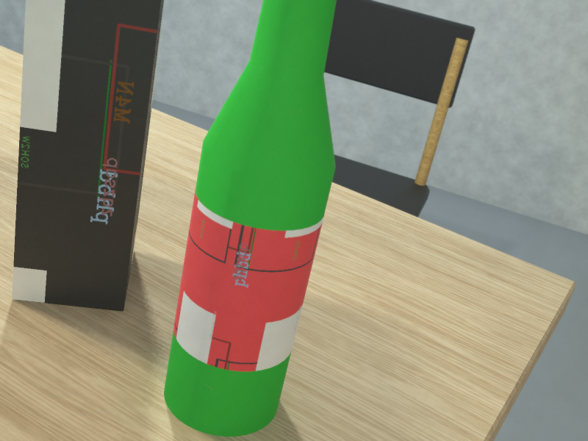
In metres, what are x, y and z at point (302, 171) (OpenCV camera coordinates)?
(0.004, -0.020, 0.317)

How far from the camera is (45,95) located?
1.265ft

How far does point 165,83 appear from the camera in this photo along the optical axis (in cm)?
341.1

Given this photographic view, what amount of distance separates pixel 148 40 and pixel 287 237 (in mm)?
129

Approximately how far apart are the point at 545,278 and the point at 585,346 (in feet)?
5.914

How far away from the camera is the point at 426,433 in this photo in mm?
405

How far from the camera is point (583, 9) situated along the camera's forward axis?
275.9cm

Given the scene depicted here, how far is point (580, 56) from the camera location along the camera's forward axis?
2.819 metres

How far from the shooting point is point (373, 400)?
0.420m

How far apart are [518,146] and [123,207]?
278.3 cm

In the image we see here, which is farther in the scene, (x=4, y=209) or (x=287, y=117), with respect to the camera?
(x=4, y=209)

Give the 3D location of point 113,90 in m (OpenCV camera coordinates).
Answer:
(-0.092, -0.066, 0.388)

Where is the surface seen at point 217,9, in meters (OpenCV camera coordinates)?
(-0.323, -0.886, 3.209)

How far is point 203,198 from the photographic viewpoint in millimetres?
331

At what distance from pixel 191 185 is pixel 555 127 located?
8.451ft

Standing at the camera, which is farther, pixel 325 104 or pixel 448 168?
pixel 448 168

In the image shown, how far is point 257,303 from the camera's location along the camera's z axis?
1.113 ft

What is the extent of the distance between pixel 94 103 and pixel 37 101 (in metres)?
0.028

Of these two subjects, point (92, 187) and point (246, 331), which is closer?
point (246, 331)

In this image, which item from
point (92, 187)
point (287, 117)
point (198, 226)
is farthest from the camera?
point (92, 187)

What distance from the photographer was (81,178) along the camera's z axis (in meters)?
0.408

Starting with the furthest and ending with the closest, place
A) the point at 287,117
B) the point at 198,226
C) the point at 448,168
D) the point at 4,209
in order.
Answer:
1. the point at 448,168
2. the point at 4,209
3. the point at 198,226
4. the point at 287,117

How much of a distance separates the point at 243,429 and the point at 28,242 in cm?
15.9
